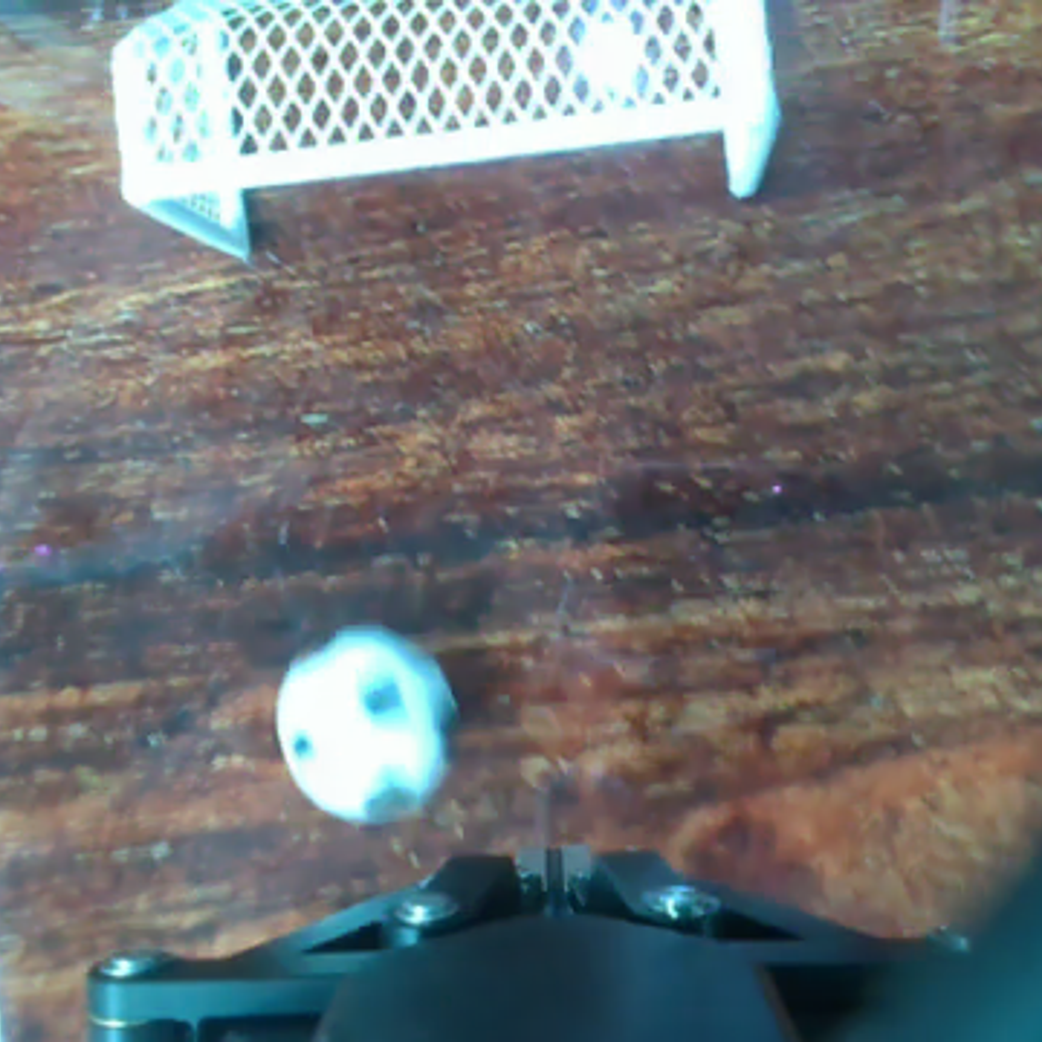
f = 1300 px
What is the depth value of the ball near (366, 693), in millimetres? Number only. 271
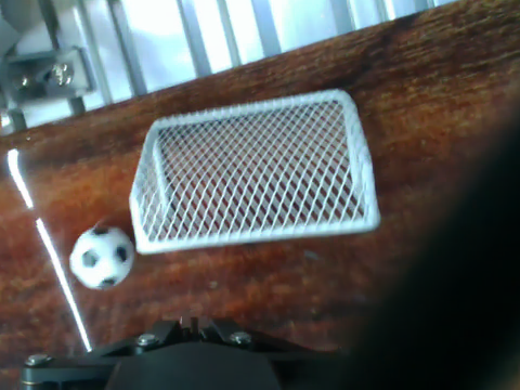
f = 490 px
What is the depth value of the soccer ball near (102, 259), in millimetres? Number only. 285
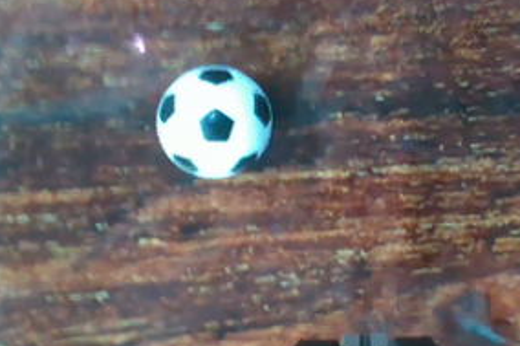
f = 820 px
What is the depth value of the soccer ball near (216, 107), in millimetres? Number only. 255
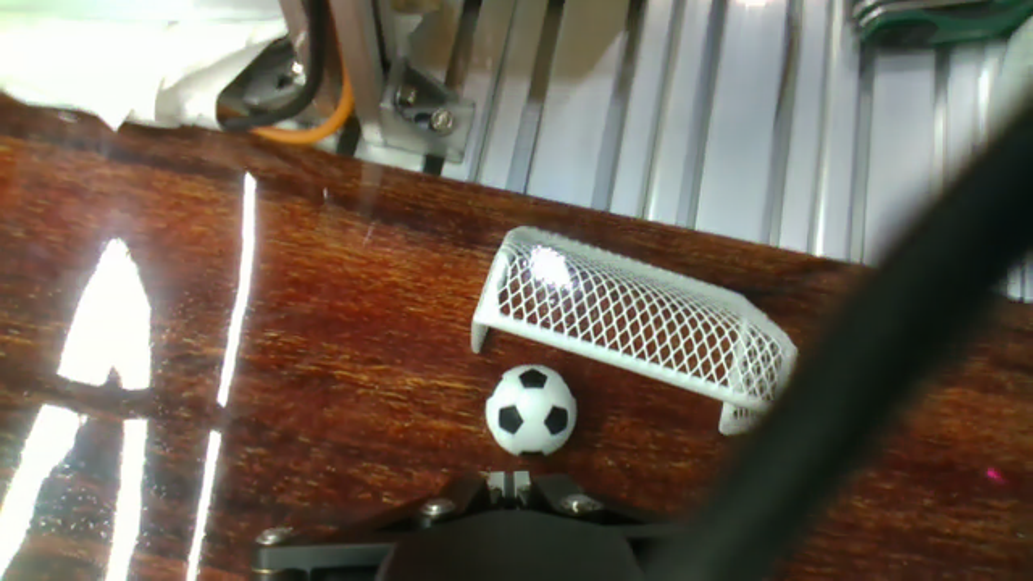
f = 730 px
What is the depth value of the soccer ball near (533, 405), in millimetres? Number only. 269
